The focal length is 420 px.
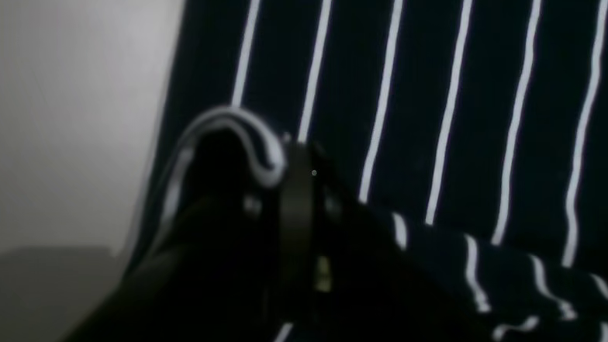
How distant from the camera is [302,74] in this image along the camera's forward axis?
0.557 feet

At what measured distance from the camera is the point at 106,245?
152 mm

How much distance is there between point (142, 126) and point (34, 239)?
0.057 m

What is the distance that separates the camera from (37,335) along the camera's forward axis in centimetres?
15.0

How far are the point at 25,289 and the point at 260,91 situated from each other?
0.377 ft

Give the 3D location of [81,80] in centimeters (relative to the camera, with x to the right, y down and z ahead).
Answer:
(-8.2, -3.3, 15.2)

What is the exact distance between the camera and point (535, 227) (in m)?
0.188

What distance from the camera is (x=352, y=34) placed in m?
0.174

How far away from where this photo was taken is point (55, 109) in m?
0.151

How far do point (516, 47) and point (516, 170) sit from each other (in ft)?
0.175

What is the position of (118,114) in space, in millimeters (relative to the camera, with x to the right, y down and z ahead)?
(-69, -21, 154)

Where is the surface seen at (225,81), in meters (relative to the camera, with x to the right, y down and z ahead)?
(-0.030, -0.034, 0.162)

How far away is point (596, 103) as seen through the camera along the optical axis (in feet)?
0.649

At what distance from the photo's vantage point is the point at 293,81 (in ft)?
0.554

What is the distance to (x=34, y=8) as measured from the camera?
15.1 centimetres

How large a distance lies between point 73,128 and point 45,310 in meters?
0.069

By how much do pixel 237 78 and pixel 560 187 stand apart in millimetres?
149

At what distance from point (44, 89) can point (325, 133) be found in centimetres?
10.6
